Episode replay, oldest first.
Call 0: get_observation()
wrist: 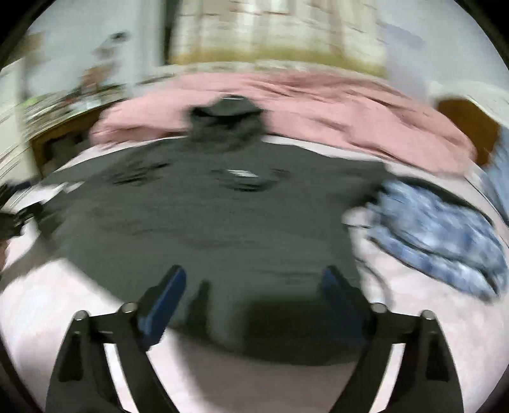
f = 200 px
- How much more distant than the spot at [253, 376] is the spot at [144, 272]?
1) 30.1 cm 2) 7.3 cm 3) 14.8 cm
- 2) 7.3 cm
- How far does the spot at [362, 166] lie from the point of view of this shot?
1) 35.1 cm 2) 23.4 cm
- 1) 35.1 cm
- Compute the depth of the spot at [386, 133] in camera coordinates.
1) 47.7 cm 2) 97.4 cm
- 1) 47.7 cm
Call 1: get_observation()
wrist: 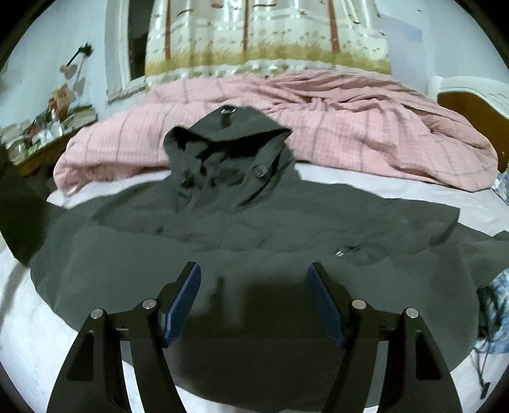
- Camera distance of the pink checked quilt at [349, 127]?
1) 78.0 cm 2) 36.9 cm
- 2) 36.9 cm
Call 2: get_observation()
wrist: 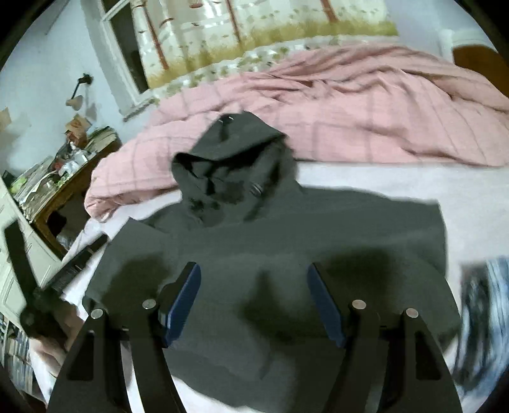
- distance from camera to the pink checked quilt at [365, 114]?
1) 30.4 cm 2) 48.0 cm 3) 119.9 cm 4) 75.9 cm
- 1) 30.4 cm
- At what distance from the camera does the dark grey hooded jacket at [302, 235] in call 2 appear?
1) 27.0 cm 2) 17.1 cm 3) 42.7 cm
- 1) 27.0 cm
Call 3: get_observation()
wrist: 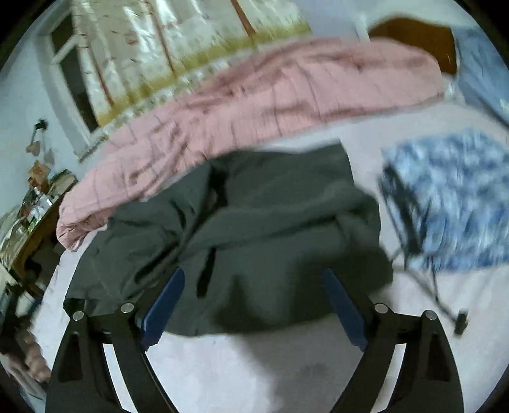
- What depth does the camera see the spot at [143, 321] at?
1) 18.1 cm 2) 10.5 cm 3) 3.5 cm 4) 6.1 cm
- 4) 6.1 cm
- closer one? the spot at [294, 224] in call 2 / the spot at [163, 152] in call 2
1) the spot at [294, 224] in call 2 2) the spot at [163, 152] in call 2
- 1) the spot at [294, 224] in call 2
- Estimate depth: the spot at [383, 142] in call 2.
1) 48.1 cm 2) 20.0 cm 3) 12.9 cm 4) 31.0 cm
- 4) 31.0 cm
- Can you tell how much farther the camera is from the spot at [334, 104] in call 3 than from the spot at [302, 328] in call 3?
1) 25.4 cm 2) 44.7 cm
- 1) 25.4 cm
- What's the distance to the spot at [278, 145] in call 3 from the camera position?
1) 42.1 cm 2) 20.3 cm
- 1) 42.1 cm
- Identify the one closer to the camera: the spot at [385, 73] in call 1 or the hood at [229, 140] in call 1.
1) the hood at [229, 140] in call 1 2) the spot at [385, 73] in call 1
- 1) the hood at [229, 140] in call 1
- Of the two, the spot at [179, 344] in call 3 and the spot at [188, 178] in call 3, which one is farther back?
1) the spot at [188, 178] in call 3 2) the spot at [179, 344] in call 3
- 1) the spot at [188, 178] in call 3
